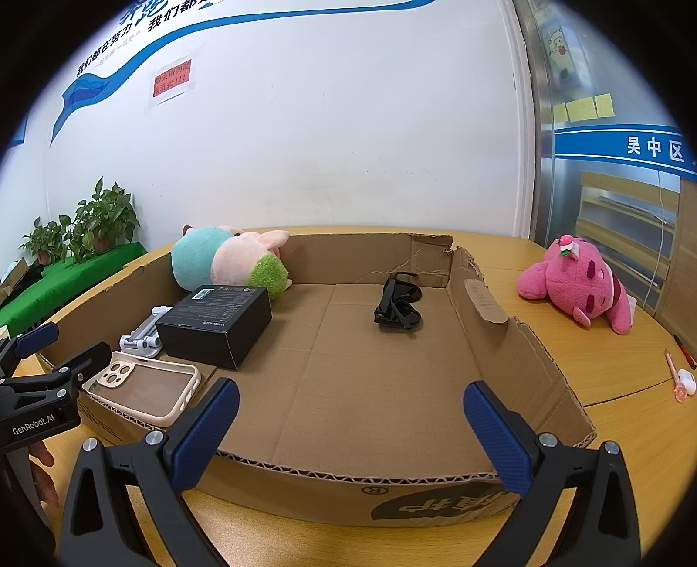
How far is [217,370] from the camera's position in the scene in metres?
0.240

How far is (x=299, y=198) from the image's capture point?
2.953 ft

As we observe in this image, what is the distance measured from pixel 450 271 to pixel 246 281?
0.296 m

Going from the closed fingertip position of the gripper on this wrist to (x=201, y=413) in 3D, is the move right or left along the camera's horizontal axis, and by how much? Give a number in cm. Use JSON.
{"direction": "left", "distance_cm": 5.1}

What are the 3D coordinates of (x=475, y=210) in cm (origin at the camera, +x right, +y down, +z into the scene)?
(45.5, -33.1, 85.6)

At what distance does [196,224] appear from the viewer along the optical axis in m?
0.970

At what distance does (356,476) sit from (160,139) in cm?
134.6

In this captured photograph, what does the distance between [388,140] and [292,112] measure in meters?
0.353

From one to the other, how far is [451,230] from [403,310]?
0.703 metres

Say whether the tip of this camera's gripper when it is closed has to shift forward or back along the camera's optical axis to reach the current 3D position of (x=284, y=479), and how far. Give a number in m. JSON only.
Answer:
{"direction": "back", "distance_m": 0.041}

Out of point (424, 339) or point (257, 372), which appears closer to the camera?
point (257, 372)

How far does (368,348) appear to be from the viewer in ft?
0.906

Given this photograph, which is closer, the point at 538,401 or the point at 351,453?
the point at 538,401

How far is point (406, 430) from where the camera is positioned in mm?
182

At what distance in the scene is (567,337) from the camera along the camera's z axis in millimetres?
281

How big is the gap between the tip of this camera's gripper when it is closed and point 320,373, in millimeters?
120

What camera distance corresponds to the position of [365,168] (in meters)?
0.835

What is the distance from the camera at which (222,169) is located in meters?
0.862

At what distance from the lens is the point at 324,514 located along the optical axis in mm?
107

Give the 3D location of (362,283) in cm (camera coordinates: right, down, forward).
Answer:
(1.9, -2.9, 42.2)

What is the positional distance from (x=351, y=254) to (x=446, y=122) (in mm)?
709

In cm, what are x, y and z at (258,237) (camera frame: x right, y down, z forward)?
(-13.3, -9.4, 36.5)

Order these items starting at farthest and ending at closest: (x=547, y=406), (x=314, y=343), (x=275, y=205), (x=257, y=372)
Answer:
(x=275, y=205) > (x=314, y=343) > (x=257, y=372) > (x=547, y=406)

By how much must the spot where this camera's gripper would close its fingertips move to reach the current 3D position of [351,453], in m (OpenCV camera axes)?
(0.000, 0.069, 0.036)

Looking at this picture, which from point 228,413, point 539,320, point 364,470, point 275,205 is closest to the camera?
point 228,413

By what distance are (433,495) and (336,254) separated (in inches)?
14.31

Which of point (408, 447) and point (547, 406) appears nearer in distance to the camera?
point (547, 406)
